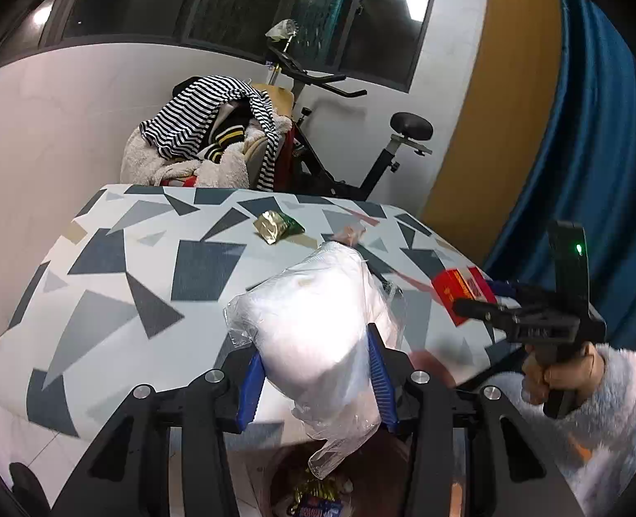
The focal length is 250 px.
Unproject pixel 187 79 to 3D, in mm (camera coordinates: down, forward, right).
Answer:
(-770, 777, -555)

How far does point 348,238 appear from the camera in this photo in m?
0.49

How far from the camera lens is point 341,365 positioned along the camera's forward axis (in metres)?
0.11

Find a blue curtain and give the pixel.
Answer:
[585, 154]

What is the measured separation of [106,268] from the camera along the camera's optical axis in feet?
0.91

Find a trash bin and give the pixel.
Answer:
(318, 496)

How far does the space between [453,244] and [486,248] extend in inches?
5.01

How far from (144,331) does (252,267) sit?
0.615 feet

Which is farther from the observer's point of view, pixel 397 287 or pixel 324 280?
pixel 397 287

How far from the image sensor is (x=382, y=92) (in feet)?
3.79

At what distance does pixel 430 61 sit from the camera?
37.77 inches

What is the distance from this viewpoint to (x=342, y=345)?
0.387ft

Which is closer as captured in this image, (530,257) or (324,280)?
(324,280)

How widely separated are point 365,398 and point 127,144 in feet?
3.60

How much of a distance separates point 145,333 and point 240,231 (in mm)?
268

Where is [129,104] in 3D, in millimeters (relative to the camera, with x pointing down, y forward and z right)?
(-635, 674, -766)

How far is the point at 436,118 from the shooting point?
109.3cm

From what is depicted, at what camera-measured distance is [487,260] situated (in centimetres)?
74.5
